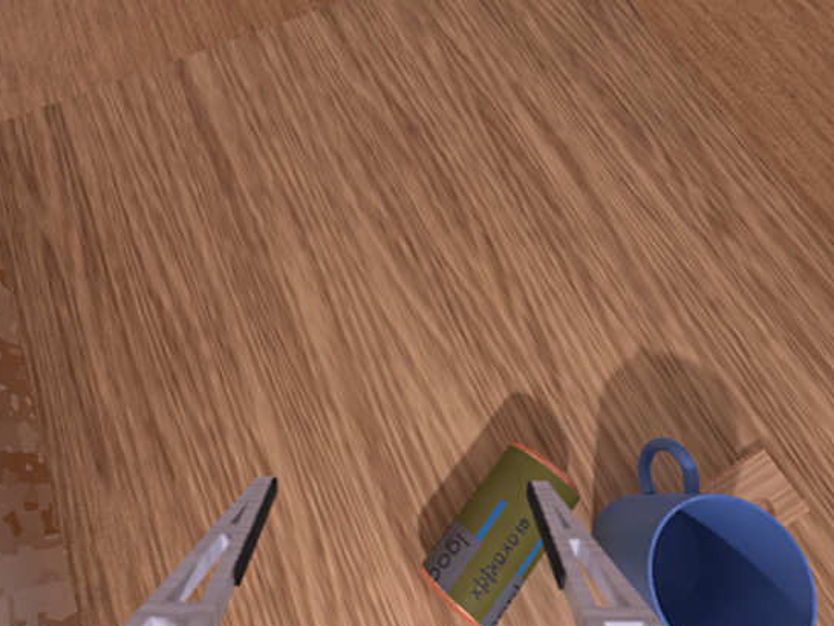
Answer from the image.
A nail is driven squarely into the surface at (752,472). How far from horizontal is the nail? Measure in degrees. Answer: 90 degrees
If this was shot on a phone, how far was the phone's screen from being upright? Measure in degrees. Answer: 72 degrees
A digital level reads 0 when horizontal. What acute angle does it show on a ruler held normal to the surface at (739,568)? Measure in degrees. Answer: 3 degrees
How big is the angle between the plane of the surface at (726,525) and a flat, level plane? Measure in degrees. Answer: 87 degrees
